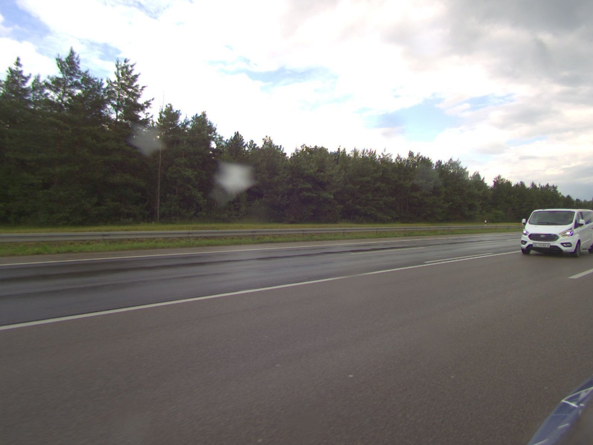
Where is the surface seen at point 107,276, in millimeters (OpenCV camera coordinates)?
(-4555, 1254, 8689)

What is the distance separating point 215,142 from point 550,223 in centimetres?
2344

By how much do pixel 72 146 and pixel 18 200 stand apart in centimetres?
469

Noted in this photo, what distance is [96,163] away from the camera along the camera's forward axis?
75.9 feet

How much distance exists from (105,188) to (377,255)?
25424 mm

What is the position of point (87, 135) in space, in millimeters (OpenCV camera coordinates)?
(-13534, -5402, 23242)

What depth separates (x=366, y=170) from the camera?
141 ft

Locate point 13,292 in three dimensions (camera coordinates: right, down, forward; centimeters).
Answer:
(-538, 127, 677)

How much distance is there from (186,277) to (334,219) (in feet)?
103

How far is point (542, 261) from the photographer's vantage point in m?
13.3

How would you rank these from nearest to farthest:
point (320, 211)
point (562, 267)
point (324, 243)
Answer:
point (562, 267)
point (324, 243)
point (320, 211)

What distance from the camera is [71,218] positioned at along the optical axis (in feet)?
76.5

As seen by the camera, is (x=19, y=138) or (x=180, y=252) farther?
(x=19, y=138)

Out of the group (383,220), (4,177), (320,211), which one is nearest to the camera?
(4,177)

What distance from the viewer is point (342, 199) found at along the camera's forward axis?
44241 millimetres

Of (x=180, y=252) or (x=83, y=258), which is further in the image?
(x=180, y=252)

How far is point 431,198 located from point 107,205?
3676cm

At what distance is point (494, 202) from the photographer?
76.4 meters

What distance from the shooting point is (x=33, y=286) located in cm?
739

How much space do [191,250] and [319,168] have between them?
23.5m

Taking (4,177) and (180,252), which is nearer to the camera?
(180,252)

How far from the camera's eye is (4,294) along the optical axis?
21.7 feet

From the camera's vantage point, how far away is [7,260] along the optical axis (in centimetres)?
1150
